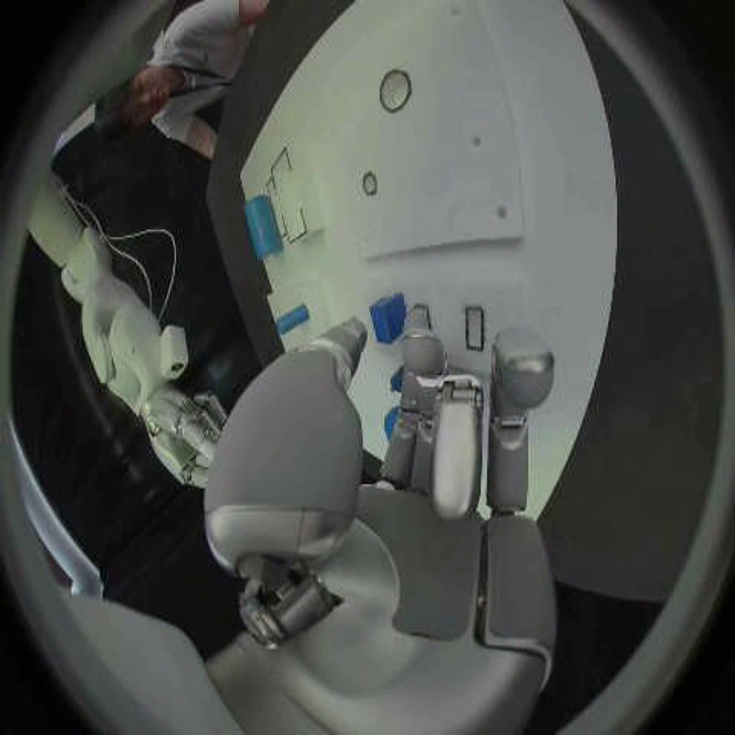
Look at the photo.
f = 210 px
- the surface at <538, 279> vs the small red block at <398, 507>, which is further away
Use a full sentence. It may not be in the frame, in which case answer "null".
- null
- Do you have the small blue block in sight? Yes or no?
- Yes.
- Please report the distance between the lens and the surface at <322, 231>. [millimeters] Use a full sentence.
- Looking through the camera, the surface at <322, 231> is about 176mm away.
